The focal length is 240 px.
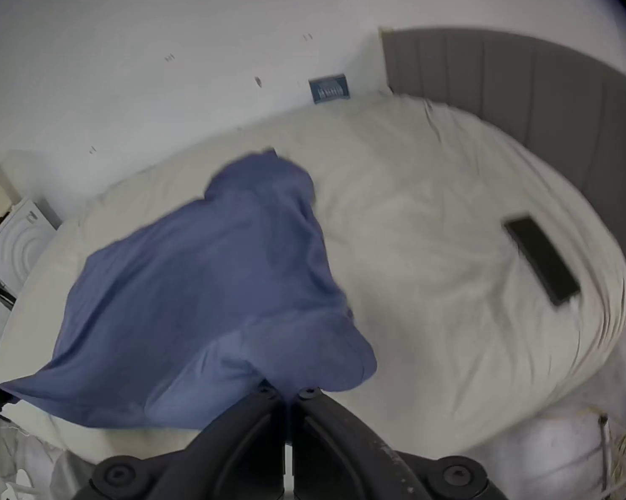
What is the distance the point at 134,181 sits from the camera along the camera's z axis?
0.867 m

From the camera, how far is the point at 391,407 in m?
0.179

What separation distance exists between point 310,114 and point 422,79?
0.426m

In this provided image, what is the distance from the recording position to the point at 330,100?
3.290 ft

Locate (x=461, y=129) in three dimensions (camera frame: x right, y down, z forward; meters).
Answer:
(0.350, -0.288, 0.452)

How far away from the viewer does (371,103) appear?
780 mm

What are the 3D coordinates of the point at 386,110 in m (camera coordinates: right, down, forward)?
(0.242, -0.453, 0.676)

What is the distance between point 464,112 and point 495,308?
0.538 meters

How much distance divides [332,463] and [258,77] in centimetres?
121.4

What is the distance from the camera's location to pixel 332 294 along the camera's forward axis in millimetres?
252

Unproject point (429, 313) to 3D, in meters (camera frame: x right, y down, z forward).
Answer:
(0.126, 0.065, 0.232)

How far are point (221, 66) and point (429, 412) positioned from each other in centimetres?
127.0

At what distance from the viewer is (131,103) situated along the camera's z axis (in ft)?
2.617

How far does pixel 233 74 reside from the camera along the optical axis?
2.810ft

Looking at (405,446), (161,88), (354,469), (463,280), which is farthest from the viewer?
(161,88)

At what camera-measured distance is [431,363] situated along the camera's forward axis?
0.198 m

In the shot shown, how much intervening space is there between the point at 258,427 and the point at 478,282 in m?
0.278

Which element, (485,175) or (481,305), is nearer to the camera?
(481,305)

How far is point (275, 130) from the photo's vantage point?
2.481 feet

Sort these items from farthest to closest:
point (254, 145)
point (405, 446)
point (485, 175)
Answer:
point (254, 145)
point (485, 175)
point (405, 446)

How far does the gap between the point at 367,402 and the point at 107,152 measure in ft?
4.986

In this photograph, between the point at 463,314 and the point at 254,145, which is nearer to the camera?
the point at 463,314

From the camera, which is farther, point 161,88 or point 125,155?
point 125,155
